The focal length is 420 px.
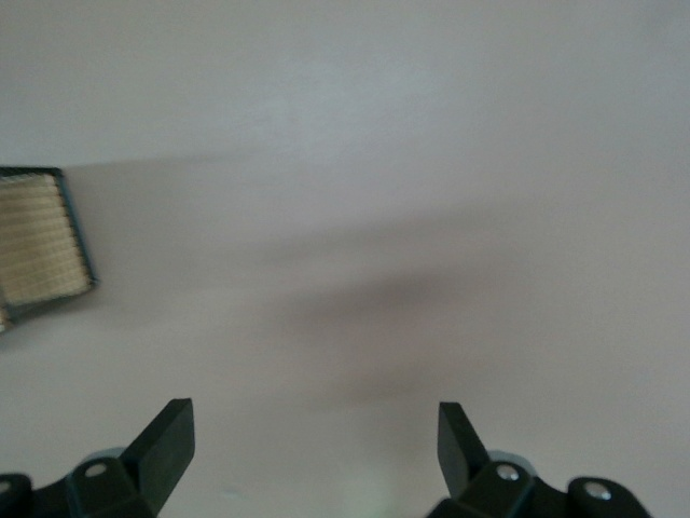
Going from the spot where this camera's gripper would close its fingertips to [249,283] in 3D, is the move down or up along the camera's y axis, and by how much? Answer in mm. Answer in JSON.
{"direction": "up", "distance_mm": 30}

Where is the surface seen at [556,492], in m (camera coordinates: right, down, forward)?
(0.053, 0.058, 0.104)

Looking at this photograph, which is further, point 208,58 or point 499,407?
point 499,407

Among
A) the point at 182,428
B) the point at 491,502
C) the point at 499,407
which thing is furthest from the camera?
the point at 499,407

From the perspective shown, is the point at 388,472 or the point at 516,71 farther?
the point at 388,472

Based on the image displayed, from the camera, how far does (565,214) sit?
533 millimetres

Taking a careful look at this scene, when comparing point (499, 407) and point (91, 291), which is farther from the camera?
point (499, 407)

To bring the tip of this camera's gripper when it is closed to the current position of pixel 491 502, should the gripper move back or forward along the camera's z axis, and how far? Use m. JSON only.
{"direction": "back", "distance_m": 0.069}

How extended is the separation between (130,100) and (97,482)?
1.668 ft

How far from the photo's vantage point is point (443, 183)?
1.719 ft

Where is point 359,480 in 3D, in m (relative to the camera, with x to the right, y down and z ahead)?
(0.018, 0.331, 0.624)

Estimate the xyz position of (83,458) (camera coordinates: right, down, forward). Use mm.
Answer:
(-391, 292, 611)

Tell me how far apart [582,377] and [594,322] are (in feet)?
0.273

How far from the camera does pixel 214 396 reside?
0.590m

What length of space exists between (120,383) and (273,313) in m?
0.245

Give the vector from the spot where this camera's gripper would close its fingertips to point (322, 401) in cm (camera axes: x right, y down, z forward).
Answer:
(-2.5, 14.1, 42.9)

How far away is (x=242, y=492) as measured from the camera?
0.628 metres

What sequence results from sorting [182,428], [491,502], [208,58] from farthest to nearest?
[208,58]
[182,428]
[491,502]

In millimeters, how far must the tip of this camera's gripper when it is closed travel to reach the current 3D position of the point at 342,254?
386

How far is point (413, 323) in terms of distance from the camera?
566mm

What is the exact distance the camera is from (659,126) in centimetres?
50.9

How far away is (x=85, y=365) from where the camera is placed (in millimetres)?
578

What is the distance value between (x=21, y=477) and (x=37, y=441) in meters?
0.620

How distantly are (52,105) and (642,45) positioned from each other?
2.324 ft

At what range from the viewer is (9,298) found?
0.432 meters

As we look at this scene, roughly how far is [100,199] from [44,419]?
1.111 ft

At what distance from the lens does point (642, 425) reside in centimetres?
60.5
